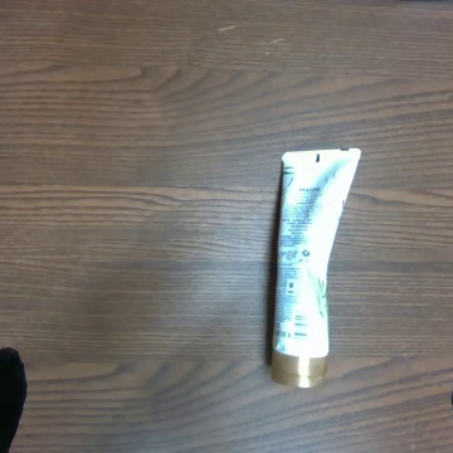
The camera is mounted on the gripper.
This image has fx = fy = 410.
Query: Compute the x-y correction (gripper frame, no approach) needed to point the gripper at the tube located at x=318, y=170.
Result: 7.9 cm right and 4.5 cm down
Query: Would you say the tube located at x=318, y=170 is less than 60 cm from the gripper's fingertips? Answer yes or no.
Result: yes
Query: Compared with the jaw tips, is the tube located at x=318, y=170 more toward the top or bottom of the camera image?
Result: top
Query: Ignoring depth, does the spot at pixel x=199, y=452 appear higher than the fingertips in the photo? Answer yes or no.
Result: no
